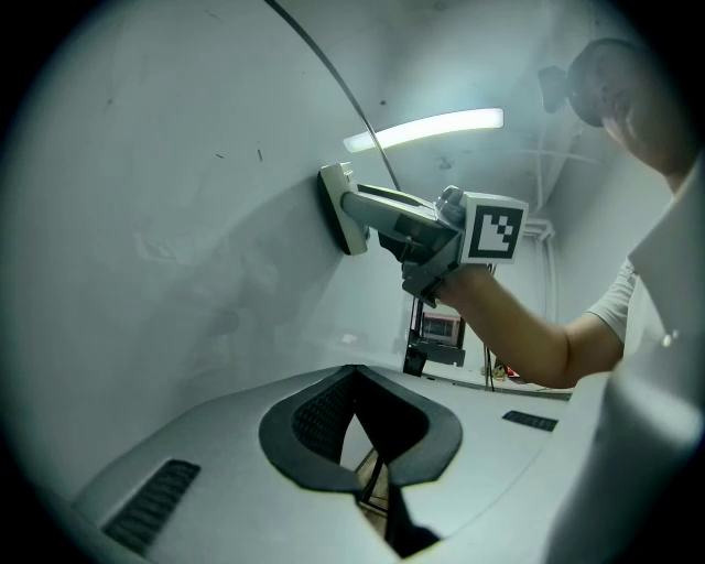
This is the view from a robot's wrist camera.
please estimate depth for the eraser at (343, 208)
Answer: The camera is 16.8 centimetres from the eraser at (343, 208).
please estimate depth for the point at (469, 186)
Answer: The camera is 161.0 centimetres from the point at (469, 186).
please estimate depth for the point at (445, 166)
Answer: The camera is 148.7 centimetres from the point at (445, 166).
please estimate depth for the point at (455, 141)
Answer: The camera is 119.3 centimetres from the point at (455, 141).
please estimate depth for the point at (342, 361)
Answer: The camera is 25.3 centimetres from the point at (342, 361).
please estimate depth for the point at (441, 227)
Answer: The camera is 14.5 centimetres from the point at (441, 227).
